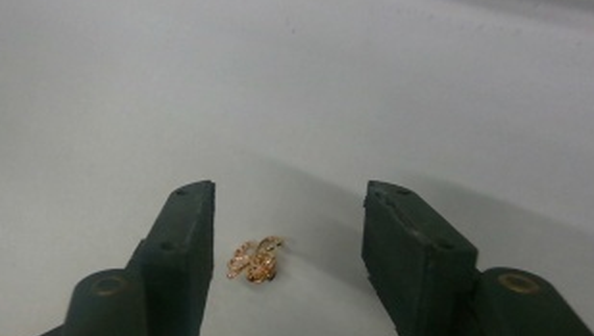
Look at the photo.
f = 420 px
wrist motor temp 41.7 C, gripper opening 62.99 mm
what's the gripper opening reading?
62.99 mm

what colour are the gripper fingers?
The gripper fingers are a dark grey, close to black.

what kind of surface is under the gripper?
a plain, pale smooth surface

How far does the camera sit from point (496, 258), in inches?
4.8 in

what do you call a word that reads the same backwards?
a palindrome

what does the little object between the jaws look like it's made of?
shiny metal, by the look

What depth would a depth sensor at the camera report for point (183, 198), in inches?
3.6 in

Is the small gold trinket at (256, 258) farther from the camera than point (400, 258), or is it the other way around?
The small gold trinket at (256, 258)

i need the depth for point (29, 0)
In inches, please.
7.5 in

